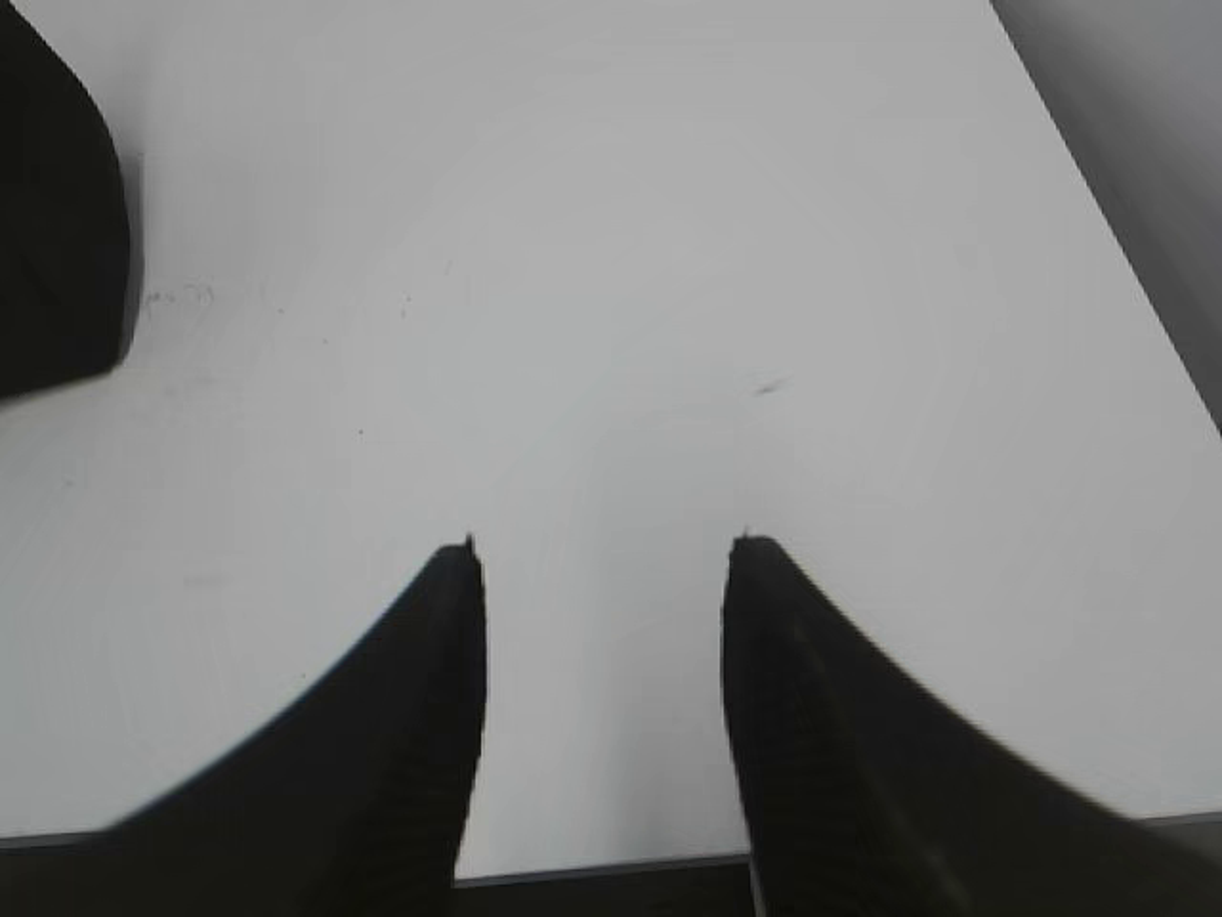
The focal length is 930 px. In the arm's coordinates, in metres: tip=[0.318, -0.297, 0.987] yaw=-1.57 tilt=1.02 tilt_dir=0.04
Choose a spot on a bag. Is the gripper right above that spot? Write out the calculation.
Bag: at (58, 230)
Going straight down, the gripper lands at: (635, 877)
Error right in the image: about -0.229 m
Error up in the image: about 0.241 m
Image right, in the arm's axes = (cos(yaw), sin(yaw)) = (cos(-1.57), sin(-1.57)) = (0.001, -1.000)
Image up, in the arm's axes = (-sin(yaw), cos(yaw)) = (1.000, 0.001)
Move = error right * image right + error up * image up = -0.229 * (0.001, -1.000) + 0.241 * (1.000, 0.001) = (0.241, 0.229) m
Goal = tip + move = (0.318, -0.297) + (0.241, 0.229) = (0.559, -0.068) m
Distance to move = sqrt(0.241^2 + 0.229^2) = 0.332 m
Lined up (within 0.02 m)? 0.332 >= 0.02, so no
